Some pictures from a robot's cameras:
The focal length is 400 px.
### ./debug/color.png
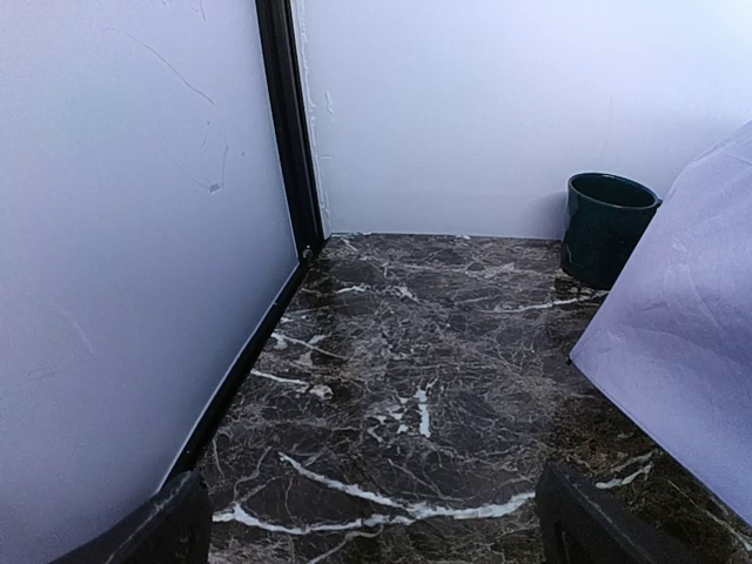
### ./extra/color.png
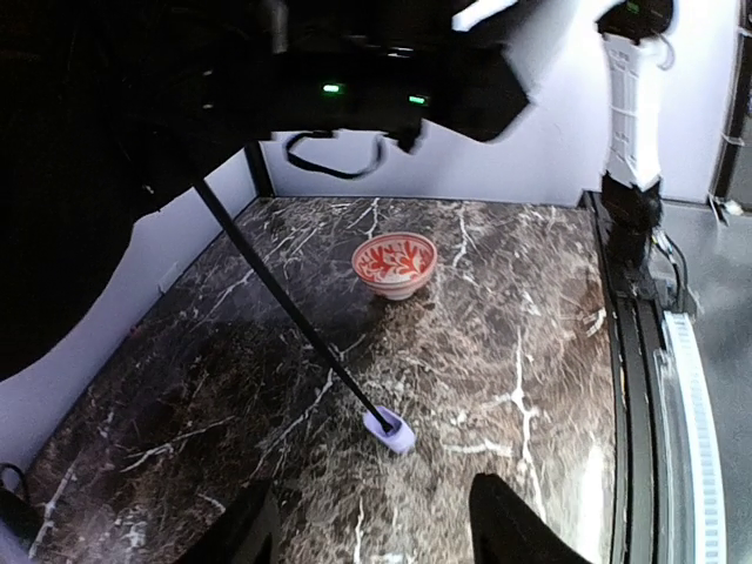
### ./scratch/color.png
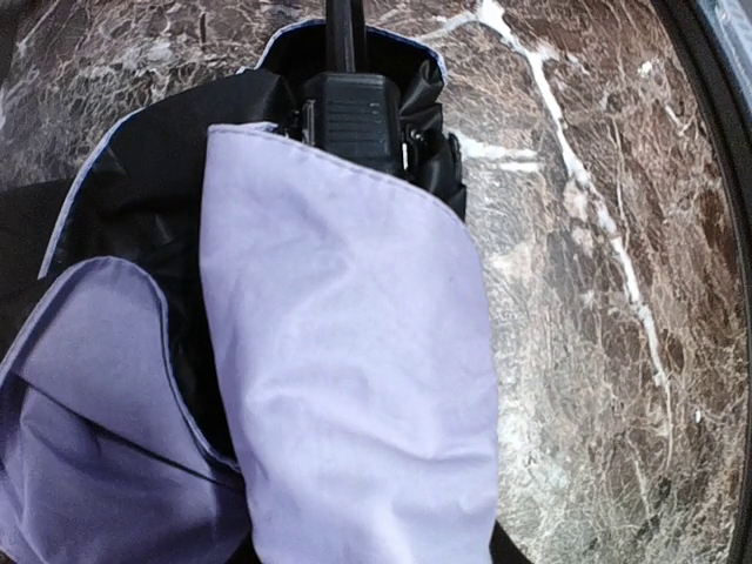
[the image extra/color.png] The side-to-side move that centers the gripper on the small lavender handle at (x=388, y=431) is 2 cm to the right.
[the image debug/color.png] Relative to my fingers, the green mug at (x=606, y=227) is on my right.
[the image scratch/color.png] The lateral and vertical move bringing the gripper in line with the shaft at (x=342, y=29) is 1 cm to the left and 11 cm up.
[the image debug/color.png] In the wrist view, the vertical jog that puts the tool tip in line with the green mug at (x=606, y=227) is 1 cm up.
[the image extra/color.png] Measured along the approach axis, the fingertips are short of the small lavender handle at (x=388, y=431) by 22 cm.
